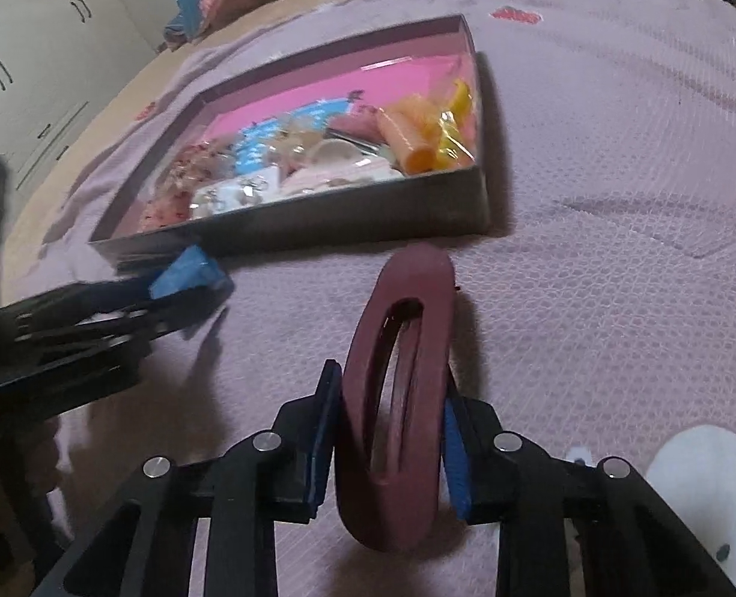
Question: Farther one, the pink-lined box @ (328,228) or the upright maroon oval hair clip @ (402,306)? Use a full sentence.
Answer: Of the pink-lined box @ (328,228) and the upright maroon oval hair clip @ (402,306), the one sitting further away is the pink-lined box.

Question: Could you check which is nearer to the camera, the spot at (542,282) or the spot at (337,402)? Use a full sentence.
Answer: In this photo, of the spot at (542,282) and the spot at (337,402), the one closer to the camera is the spot at (337,402).

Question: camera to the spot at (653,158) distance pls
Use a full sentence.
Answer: The spot at (653,158) lies at roughly 14.2 centimetres from the camera.

